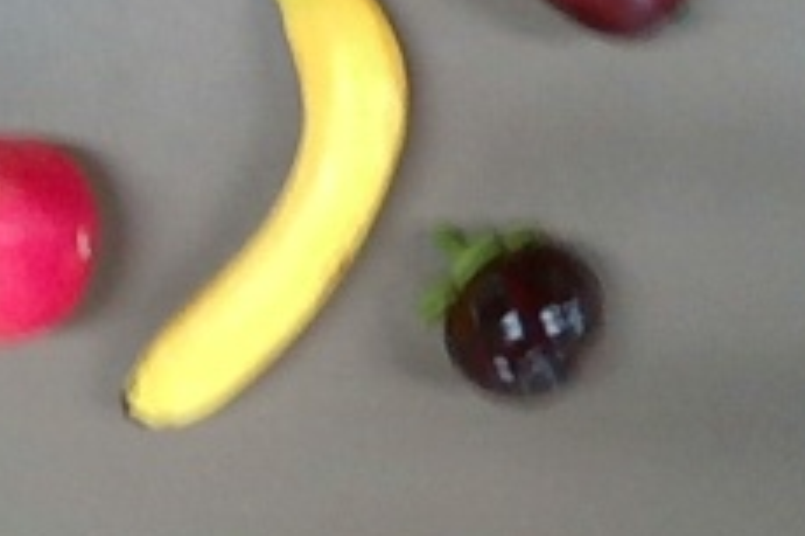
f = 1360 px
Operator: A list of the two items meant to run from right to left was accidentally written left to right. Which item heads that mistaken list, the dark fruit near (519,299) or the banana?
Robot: the banana
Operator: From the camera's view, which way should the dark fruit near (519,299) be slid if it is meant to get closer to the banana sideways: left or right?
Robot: left
